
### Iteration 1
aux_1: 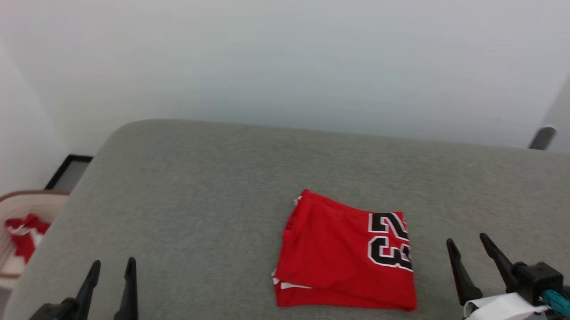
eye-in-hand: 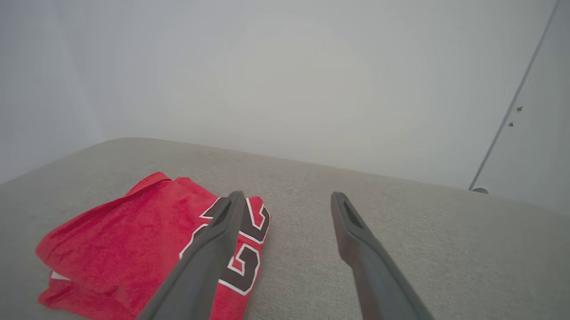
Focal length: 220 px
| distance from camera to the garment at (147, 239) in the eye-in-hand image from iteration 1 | 225 millimeters |
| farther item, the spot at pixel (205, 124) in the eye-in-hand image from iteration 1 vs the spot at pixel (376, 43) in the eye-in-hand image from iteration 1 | the spot at pixel (205, 124) in the eye-in-hand image from iteration 1 |

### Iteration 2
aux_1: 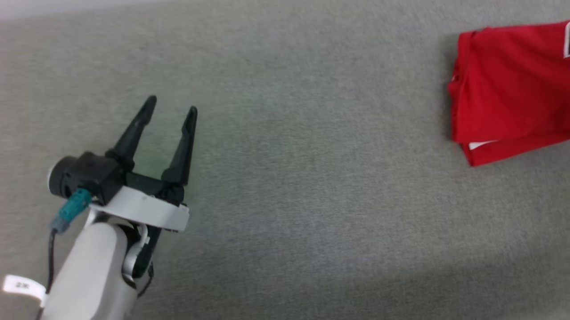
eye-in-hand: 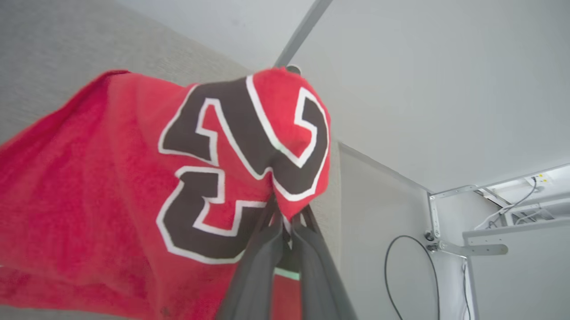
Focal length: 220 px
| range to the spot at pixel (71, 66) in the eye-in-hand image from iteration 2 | 201 millimeters |
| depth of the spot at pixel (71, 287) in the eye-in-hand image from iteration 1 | 207 millimeters |
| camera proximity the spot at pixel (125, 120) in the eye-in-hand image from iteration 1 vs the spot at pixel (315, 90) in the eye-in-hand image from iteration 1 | the spot at pixel (315, 90) in the eye-in-hand image from iteration 1 |
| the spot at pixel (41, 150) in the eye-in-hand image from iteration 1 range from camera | 759 millimeters |
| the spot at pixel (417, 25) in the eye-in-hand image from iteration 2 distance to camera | 415 millimeters |
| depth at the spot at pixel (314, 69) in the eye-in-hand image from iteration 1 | 524 millimeters |
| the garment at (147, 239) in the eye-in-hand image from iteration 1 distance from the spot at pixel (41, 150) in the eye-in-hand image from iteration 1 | 917 millimeters |
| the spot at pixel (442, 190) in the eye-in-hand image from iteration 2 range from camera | 992 millimeters |
